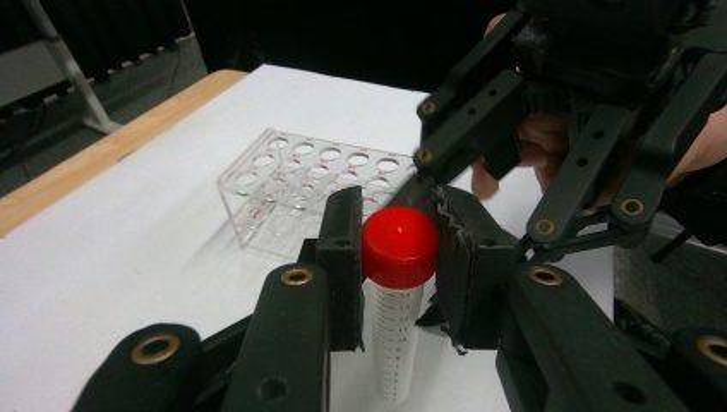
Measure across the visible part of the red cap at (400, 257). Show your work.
True span ~ 2.2 cm
Edges: (400, 206), (400, 289)
Span in the image = 289 - 206 = 83 px
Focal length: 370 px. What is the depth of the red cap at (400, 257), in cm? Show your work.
Depth = focal length * true span / span in the image = 370 * 2.2 / 83 = 9.8 cm
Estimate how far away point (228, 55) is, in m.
1.390
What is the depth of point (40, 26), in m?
1.319
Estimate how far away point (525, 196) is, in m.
0.355
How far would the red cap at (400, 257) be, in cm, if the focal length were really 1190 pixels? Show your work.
Depth = focal length * true span / span in the image = 1190 * 2.2 / 83 = 31.5 cm
